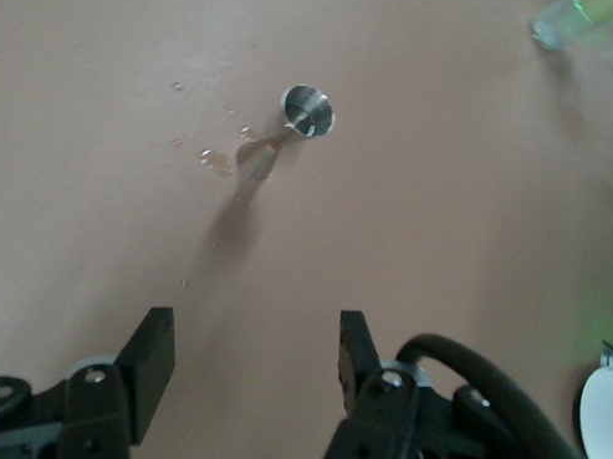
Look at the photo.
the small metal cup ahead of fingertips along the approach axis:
0.244 m.
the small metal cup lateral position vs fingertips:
Right 0.028 m.
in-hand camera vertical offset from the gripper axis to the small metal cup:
Up 0.088 m.
